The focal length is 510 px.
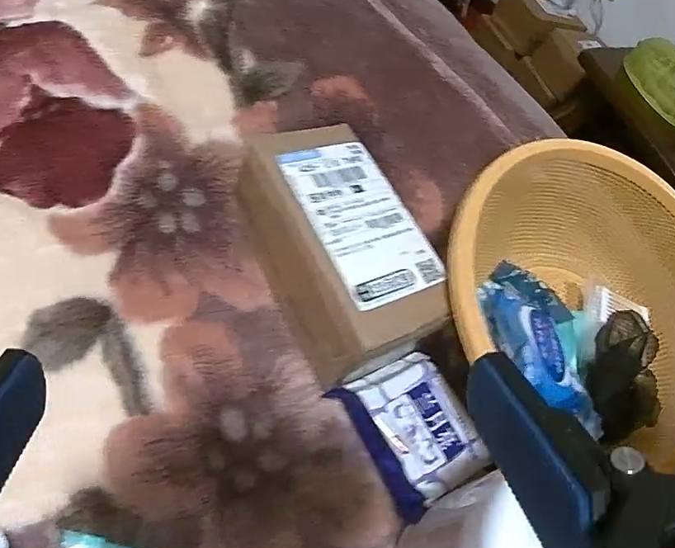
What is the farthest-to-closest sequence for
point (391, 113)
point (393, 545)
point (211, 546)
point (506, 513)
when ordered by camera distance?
point (391, 113), point (393, 545), point (211, 546), point (506, 513)

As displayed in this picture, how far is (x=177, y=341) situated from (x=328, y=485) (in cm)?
14.2

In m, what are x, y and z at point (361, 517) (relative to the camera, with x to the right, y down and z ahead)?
(0.021, 0.166, 0.318)

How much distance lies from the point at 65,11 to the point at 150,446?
17.86 inches

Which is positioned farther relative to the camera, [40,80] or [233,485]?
[40,80]

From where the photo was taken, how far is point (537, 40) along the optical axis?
4.376 ft

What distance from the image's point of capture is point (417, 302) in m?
0.323

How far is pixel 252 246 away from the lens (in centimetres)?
38.9

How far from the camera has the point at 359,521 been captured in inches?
12.47

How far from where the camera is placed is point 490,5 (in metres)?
1.519

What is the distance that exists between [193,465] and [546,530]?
265 mm

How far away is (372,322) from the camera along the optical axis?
306 mm

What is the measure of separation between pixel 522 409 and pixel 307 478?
254 mm

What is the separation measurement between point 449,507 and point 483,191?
0.700ft

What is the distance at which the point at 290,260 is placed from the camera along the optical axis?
1.128 ft

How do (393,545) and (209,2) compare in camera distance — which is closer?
(393,545)

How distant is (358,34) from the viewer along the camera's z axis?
537 mm

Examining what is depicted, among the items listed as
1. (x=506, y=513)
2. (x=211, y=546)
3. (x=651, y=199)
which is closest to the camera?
(x=506, y=513)

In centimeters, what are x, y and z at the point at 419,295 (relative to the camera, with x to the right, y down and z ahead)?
(5.3, 1.5, 32.6)

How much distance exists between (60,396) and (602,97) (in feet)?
3.882

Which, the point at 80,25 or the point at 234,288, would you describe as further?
the point at 80,25

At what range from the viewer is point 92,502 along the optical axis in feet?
0.893

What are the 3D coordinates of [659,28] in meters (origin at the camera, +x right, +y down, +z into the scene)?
(1.003, -0.677, 1.167)
